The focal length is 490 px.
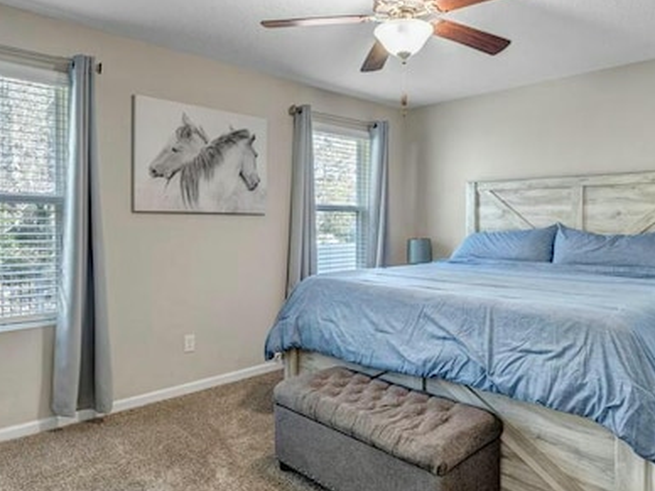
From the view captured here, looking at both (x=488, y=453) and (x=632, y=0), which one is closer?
(x=488, y=453)

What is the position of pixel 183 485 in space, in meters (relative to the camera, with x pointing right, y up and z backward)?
(-0.67, -1.13, -2.43)

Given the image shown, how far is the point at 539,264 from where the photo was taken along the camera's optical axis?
3568mm

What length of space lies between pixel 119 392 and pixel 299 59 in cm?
262

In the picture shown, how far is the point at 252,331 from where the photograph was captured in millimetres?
4089

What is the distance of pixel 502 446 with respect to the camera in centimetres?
204

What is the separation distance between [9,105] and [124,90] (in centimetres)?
65

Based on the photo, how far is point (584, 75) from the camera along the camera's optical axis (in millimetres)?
3777

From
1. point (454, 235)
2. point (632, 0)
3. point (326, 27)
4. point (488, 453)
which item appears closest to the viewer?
point (488, 453)

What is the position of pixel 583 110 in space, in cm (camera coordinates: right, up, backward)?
(209, 110, -380)

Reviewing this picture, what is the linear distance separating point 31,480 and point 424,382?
6.38 ft

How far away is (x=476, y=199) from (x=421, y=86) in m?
1.16

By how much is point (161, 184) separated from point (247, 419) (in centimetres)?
168

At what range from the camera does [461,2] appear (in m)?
2.01

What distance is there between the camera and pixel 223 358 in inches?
155

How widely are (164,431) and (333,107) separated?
9.71 ft

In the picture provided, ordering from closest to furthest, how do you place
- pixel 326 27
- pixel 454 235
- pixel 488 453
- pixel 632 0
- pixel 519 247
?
pixel 488 453 < pixel 632 0 < pixel 326 27 < pixel 519 247 < pixel 454 235

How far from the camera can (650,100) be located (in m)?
3.43

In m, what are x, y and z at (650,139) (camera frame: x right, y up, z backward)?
(2.42, 0.80, -3.45)

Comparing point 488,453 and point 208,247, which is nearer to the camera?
point 488,453

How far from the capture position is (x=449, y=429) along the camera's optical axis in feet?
6.18

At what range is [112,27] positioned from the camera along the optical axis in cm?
320

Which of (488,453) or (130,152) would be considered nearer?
(488,453)
